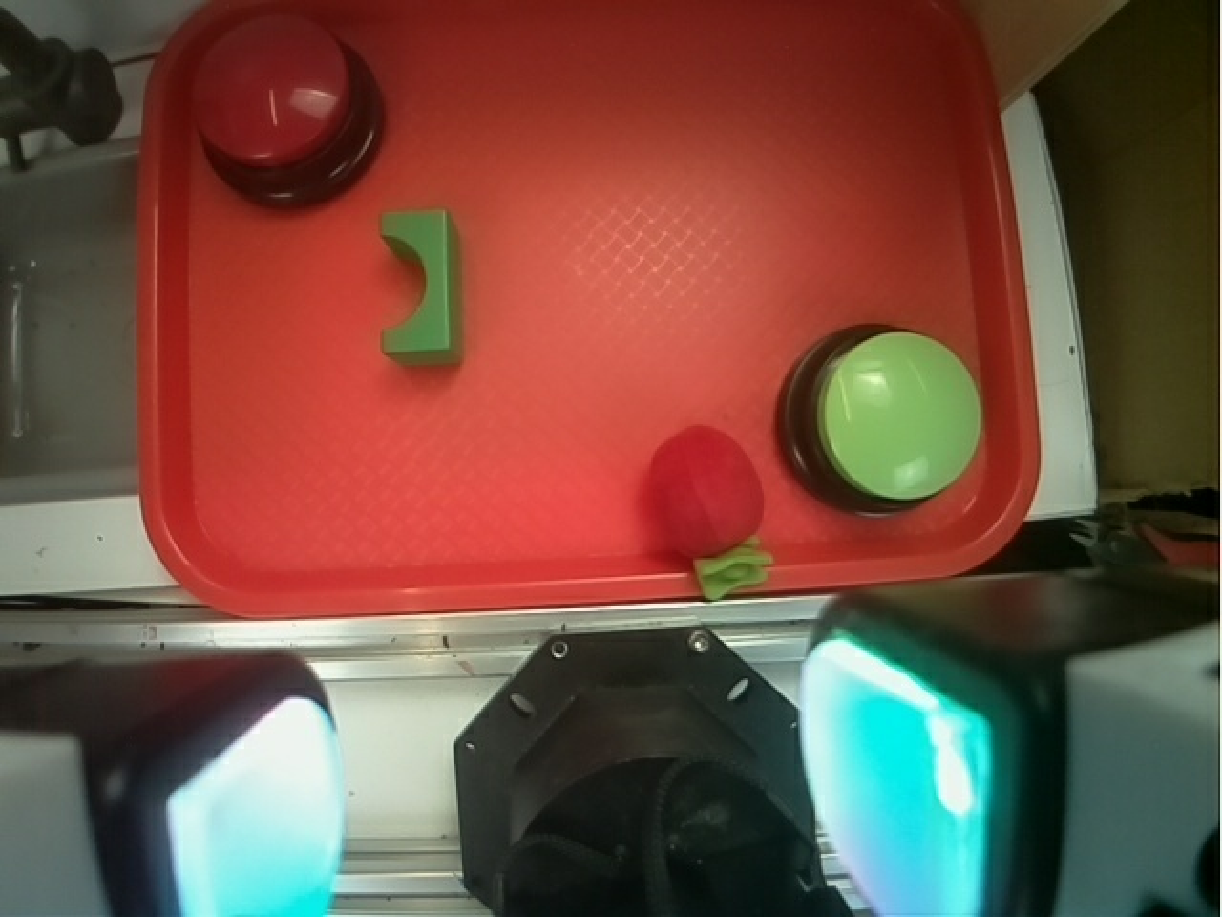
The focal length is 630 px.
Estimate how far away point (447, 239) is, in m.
0.268
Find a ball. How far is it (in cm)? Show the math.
Position in the image: (707, 490)
Opposite edges: (679, 433), (728, 549)
Size in pixels = sqrt((728 - 679)^2 + (549 - 433)^2) = 126 px
Physical size ≈ 5.2 cm
Distance from the camera = focal length * physical size / size in pixels = 630 * 5.2 / 126 = 26.0 cm
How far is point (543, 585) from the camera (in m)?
0.275
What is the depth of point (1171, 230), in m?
0.249
